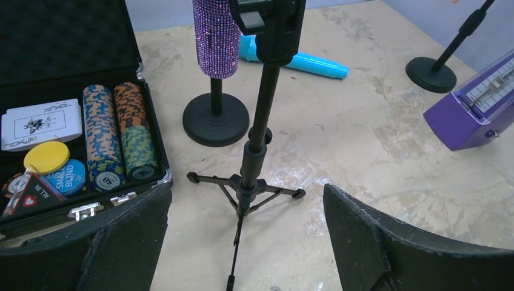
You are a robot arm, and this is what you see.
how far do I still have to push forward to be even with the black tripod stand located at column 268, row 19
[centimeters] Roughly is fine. 5
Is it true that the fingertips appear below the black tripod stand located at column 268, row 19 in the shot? yes
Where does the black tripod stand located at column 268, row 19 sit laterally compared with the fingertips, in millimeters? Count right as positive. +12
